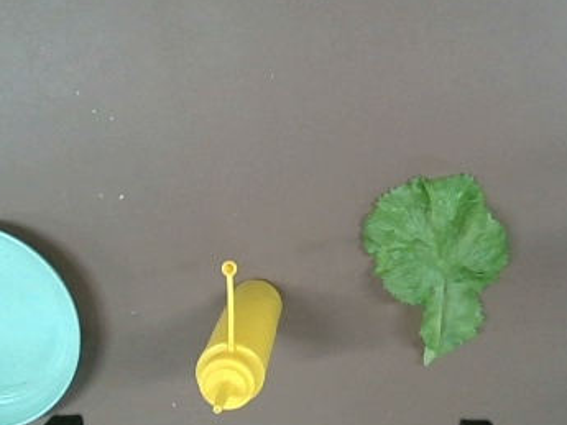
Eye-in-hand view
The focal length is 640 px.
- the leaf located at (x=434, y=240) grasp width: 111 millimetres
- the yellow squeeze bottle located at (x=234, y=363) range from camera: 288 millimetres
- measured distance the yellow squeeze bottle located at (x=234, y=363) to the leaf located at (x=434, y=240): 293 millimetres
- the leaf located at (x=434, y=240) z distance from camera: 544 millimetres
